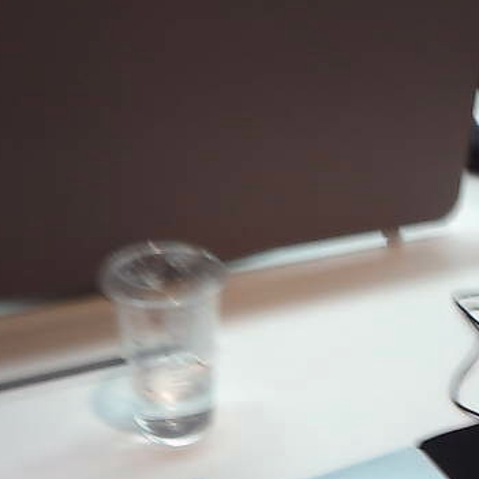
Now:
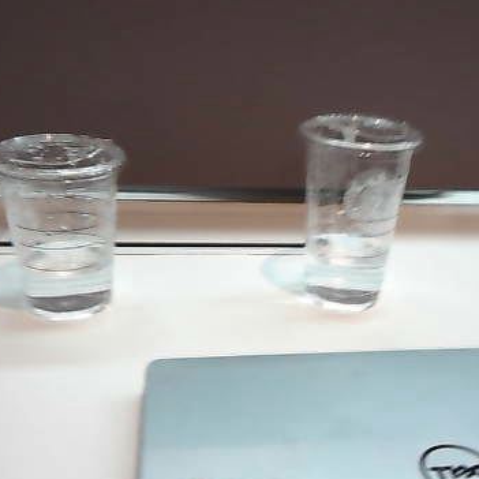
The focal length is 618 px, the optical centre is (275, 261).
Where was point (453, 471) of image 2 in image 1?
out of view
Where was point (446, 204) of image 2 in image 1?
[276, 265]
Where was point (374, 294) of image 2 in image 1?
[208, 414]
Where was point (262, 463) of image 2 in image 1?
out of view
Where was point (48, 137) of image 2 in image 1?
out of view
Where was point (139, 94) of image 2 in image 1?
out of view
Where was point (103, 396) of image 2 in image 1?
out of view
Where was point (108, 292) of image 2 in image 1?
out of view
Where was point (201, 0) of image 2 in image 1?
out of view
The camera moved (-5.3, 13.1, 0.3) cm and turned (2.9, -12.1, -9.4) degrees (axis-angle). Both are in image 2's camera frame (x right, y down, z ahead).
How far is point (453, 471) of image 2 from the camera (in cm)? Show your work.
Same point in image 1: out of view, so can't triangulate
Estimated depth ≈ 32.3 cm
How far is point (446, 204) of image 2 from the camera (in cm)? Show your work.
Same point in image 1: (276, 265)
Lens distortion: small
Without the rotation = (276, 265) rotated by (-2.9, 12.1, 9.4) degrees = (405, 308)
Parallax in y = 308 - 204 = 104 px
Pixels from centre = 308 - 261 = 47 px
Depth = (focal length · move down - pixels from centre · move ahead) / parallax = (618 · 13.1 - 47 · 0.3) / 104 = (8095.8 - 14.1) / 104 = 8081.7 / 104 = 77.7 cm
